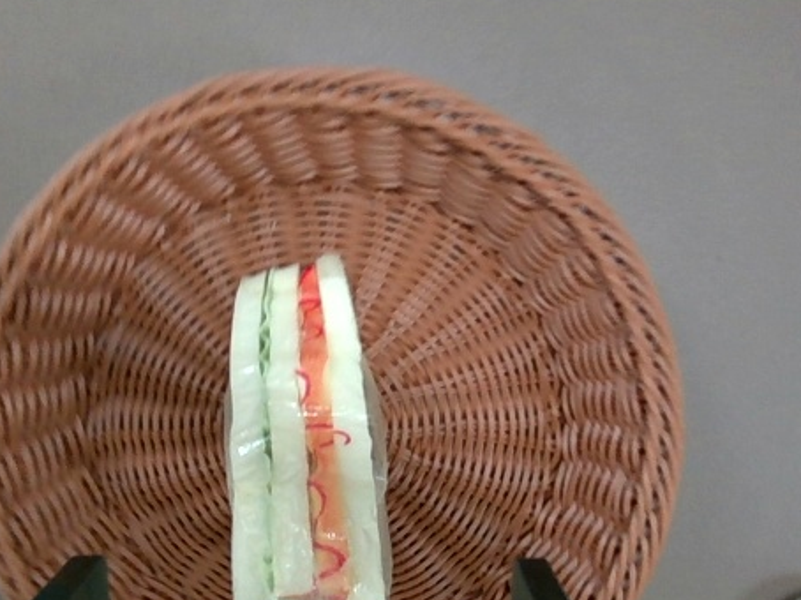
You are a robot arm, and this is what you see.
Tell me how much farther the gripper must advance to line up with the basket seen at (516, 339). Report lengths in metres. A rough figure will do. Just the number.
0.16
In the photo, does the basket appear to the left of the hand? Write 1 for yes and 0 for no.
0
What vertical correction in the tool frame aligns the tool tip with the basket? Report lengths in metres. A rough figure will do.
0.03 up
